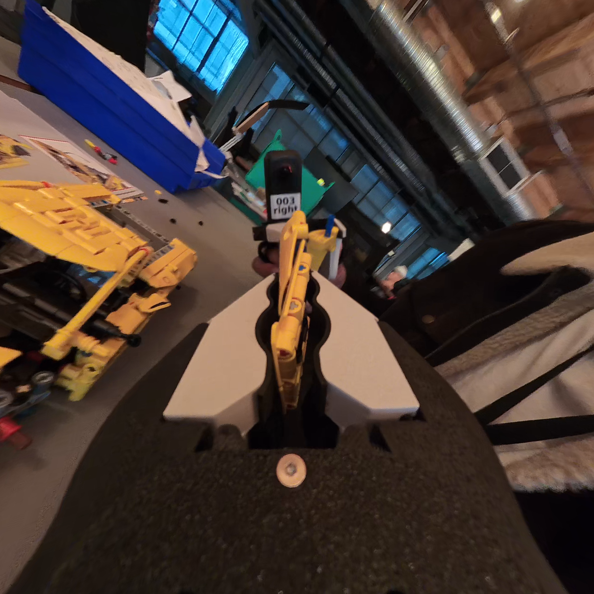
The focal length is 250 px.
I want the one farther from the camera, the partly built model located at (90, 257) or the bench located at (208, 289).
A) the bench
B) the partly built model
A) the bench

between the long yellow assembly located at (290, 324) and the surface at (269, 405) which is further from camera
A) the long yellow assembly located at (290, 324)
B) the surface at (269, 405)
A) the long yellow assembly located at (290, 324)

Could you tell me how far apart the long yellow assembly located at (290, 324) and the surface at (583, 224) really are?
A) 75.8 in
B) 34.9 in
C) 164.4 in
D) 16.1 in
D) 16.1 in

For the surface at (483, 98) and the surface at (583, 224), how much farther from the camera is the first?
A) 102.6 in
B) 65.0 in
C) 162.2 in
A) 102.6 in

